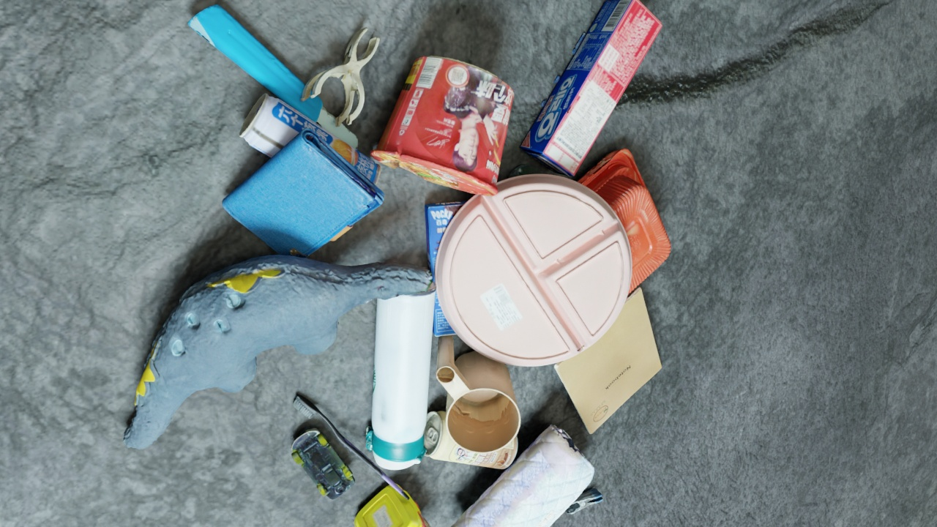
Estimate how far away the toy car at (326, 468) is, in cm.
78.0
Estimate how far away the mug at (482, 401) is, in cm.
78.8
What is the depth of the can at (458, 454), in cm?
84.3
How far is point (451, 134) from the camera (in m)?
0.635
